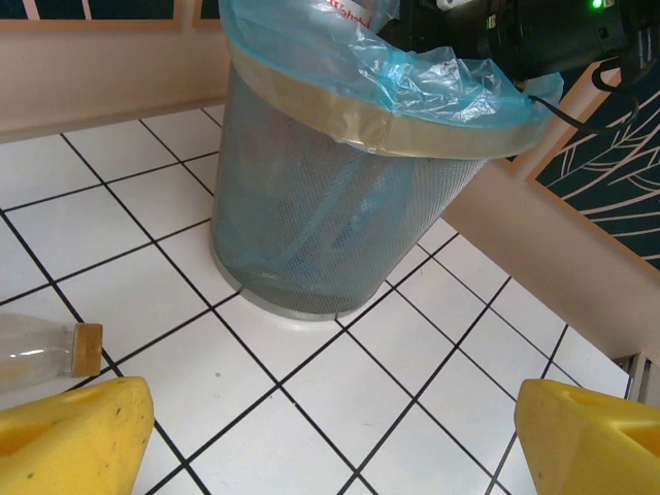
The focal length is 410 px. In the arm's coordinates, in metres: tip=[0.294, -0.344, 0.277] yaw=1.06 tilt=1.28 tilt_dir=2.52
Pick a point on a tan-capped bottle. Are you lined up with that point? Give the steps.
Tan-capped bottle: pixel (46, 359)
Spot straight below the gripper: below the image
Gap right in the image: about -0.135 m
Gap up in the image: about 0.109 m
Image right, in the arm's axes = (cos(yaw), sin(yaw)) = (cos(1.06), sin(1.06)) = (0.489, 0.872)
Image up, in the arm's axes = (-sin(yaw), cos(yaw)) = (-0.872, 0.489)
Move = gap right * image right + gap up * image up = -0.135 * (0.489, 0.872) + 0.109 * (-0.872, 0.489) = (-0.161, -0.064) m
Target = tip + move = (0.294, -0.344) + (-0.161, -0.064) = (0.133, -0.408) m
Distance to move = sqrt((-0.161)^2 + (-0.064)^2) = 0.173 m
Lined up (within 0.02 m)? 0.173 >= 0.02, so no
